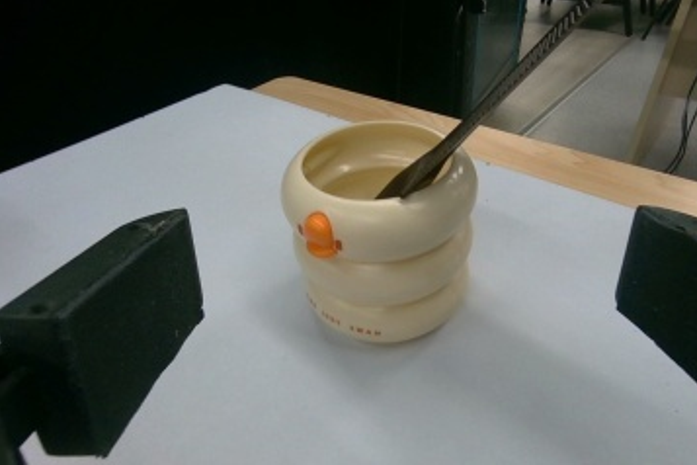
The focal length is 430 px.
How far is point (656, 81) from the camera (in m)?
1.28
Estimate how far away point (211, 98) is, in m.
0.55
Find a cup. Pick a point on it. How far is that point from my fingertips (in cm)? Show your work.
Where the fingertips would meet: pixel (411, 255), depth: about 11.2 cm
Cup: pixel (379, 239), depth: about 19.2 cm
Ahead = object depth - fingertip depth = 19.2 - 11.2 = 8.0 cm
Right of the fingertips: about -0.8 cm
Down from the fingertips: about -0.2 cm
Straight-line distance = sqrt(ahead^2 + right^2 + down^2) = sqrt(8.0^2 + (-0.8)^2 + (-0.2)^2) = 8.0 cm
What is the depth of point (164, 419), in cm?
22.2
